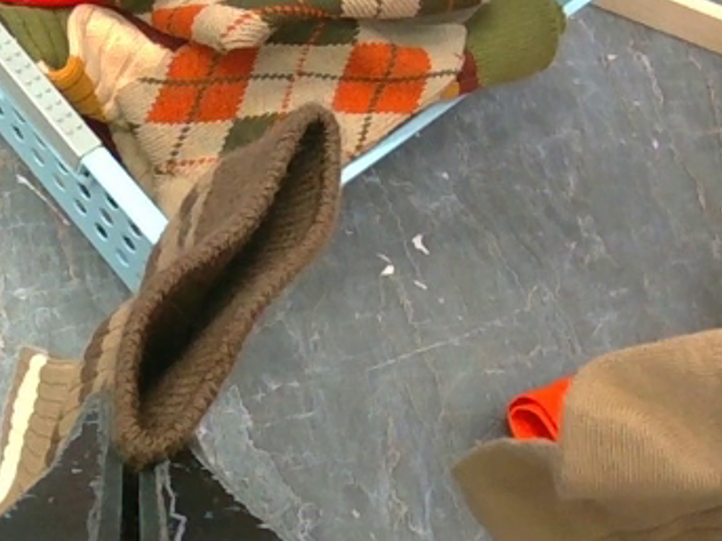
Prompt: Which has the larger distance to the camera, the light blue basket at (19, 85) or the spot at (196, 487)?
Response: the light blue basket at (19, 85)

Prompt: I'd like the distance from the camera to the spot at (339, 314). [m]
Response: The camera is 0.444 meters from the spot at (339, 314).

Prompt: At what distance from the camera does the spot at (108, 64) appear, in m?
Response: About 0.361 meters from the camera.

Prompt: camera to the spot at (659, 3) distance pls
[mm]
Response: Looks like 603 millimeters.

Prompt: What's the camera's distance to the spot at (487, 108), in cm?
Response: It's 53.6 centimeters away.

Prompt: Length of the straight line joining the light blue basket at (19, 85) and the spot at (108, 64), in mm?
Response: Just about 46 millimeters.

